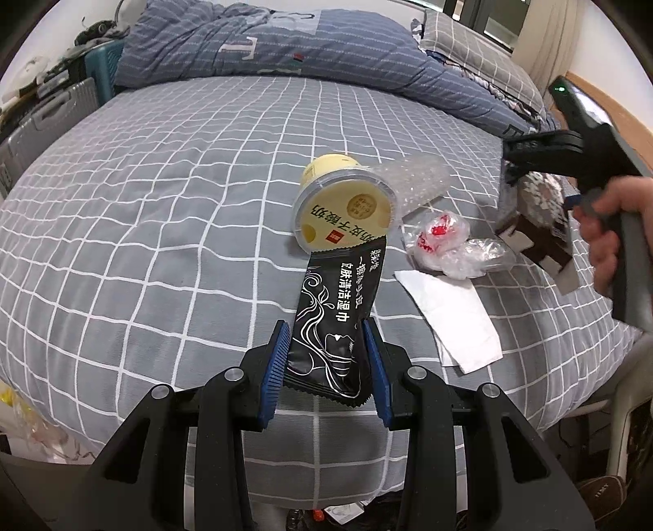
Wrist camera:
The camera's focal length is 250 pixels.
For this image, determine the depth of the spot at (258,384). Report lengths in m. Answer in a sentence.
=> The spot at (258,384) is at a depth of 0.073 metres.
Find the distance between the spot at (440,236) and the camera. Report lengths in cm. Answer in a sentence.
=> From the viewpoint of this photo, the spot at (440,236) is 20.1 centimetres away.
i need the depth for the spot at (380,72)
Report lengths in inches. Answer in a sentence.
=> From the viewpoint of this photo, the spot at (380,72) is 24.3 inches away.
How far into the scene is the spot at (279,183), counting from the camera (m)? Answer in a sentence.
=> Relative to the camera, the spot at (279,183) sits at a depth of 0.261 metres.
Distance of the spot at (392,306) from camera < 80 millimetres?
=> no
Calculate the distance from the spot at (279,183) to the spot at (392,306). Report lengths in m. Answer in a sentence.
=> The spot at (392,306) lies at a distance from the spot at (279,183) of about 0.175 metres.
